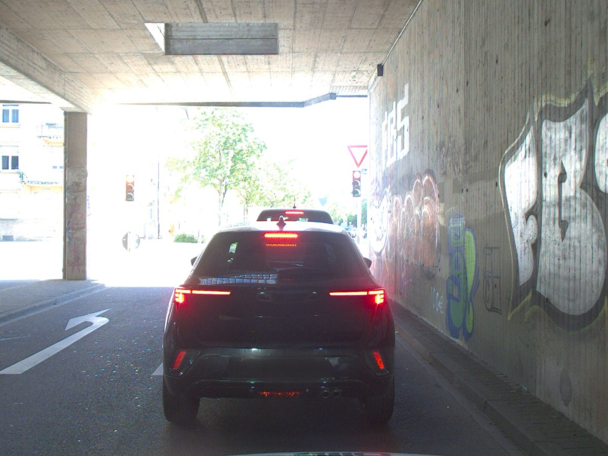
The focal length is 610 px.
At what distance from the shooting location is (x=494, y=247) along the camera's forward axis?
21.1 feet

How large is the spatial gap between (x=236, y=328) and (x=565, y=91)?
314 centimetres

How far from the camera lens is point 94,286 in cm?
1418

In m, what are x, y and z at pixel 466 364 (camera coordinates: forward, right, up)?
(6.60, 1.75, -1.41)

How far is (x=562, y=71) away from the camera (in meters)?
4.93

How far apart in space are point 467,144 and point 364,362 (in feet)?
12.8

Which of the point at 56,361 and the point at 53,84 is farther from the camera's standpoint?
the point at 53,84

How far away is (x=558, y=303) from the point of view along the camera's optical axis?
4.95m

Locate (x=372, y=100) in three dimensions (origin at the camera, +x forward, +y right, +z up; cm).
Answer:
(1533, 173, 304)

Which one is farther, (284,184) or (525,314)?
(284,184)

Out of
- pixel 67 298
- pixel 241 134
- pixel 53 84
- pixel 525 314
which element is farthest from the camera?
pixel 241 134

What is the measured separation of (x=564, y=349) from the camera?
191 inches

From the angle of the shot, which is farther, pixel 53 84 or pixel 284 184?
pixel 284 184

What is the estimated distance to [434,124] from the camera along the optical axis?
29.7 feet

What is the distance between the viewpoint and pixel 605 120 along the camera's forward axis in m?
4.23

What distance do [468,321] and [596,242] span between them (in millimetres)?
3131

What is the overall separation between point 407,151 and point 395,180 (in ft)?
4.15

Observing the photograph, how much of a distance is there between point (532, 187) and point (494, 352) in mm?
1869

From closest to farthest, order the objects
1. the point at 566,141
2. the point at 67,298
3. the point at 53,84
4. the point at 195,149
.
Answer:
the point at 566,141 → the point at 67,298 → the point at 53,84 → the point at 195,149

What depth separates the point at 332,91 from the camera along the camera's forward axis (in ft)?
52.9

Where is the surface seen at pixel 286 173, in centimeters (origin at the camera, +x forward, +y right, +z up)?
(7678, -219, 648)

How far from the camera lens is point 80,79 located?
1438cm

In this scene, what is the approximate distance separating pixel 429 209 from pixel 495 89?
3.21 meters
